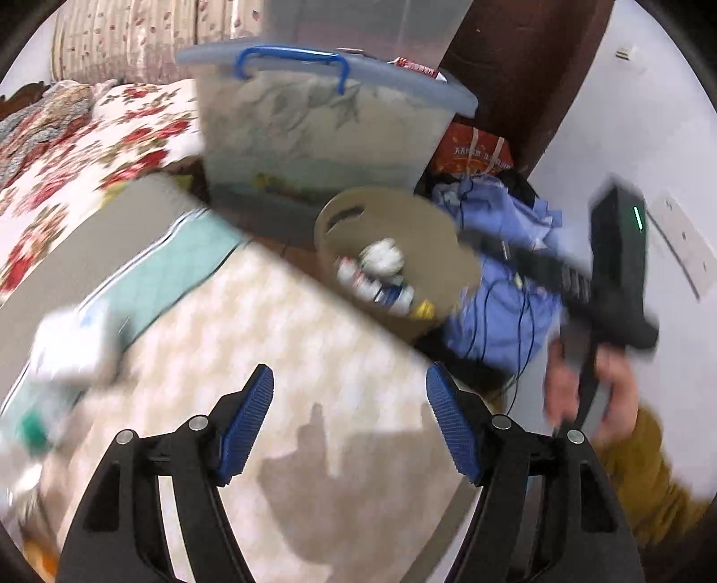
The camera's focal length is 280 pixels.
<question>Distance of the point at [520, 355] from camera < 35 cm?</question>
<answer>No.</answer>
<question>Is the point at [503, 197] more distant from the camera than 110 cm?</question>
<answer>No.</answer>
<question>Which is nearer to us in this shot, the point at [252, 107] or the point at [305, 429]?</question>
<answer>The point at [305, 429].</answer>
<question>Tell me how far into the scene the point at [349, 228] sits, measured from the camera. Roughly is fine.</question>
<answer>39 cm.</answer>
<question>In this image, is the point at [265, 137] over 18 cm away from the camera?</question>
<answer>Yes.</answer>
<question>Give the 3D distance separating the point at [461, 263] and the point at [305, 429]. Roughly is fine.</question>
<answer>30 cm.</answer>
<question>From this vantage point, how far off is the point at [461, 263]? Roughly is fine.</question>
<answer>36 cm.</answer>
